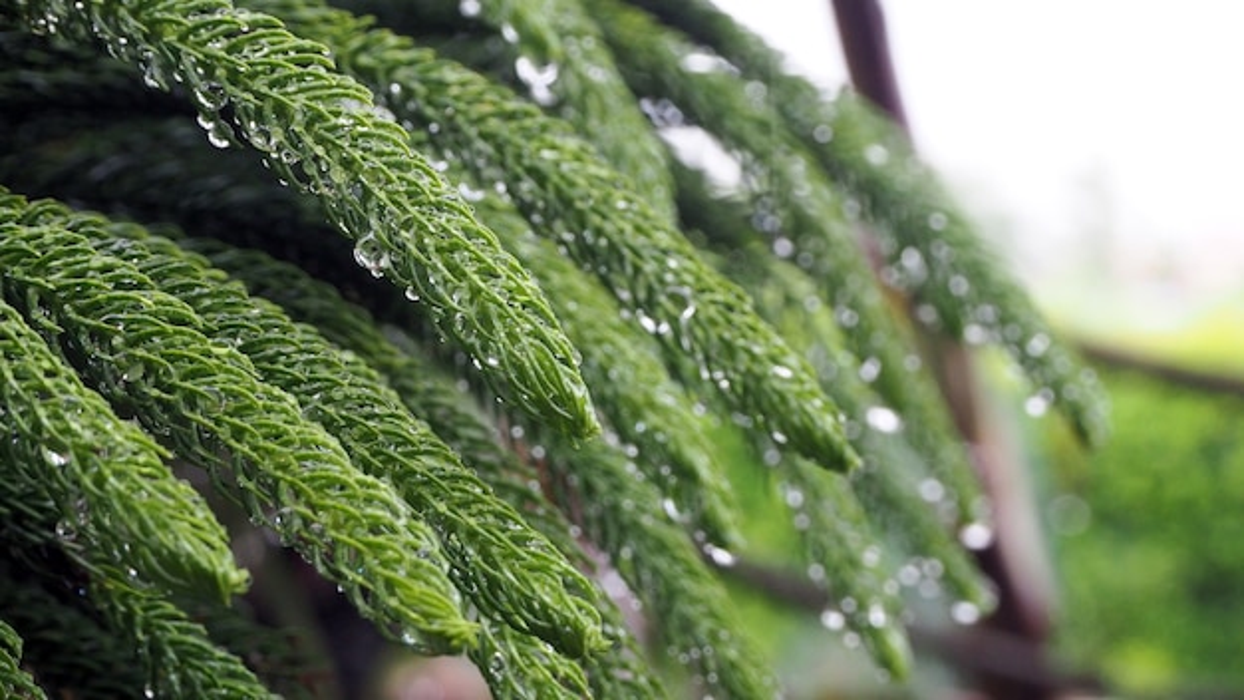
**Find the depth of the evergreen sprig near <376, 442>. Answer in centimeters.**
26.4 cm.

